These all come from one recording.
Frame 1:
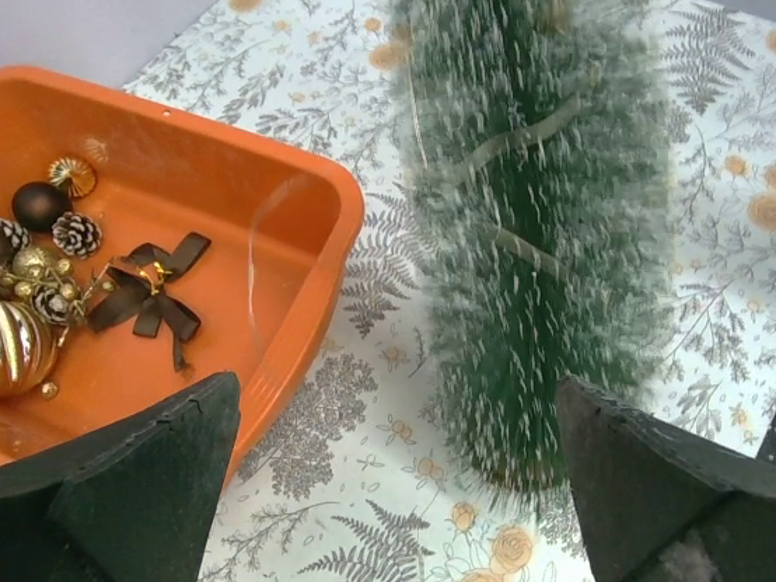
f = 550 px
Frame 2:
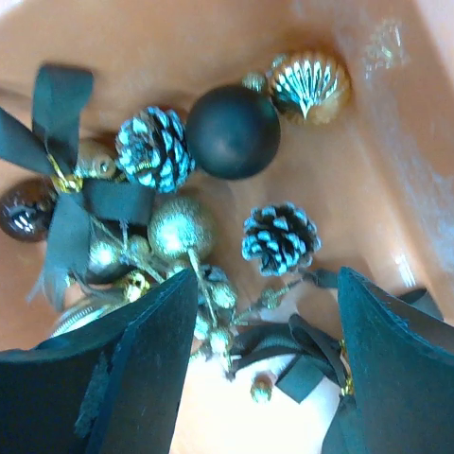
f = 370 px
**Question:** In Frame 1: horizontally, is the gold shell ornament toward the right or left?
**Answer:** left

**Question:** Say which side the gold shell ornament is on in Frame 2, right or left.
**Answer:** right

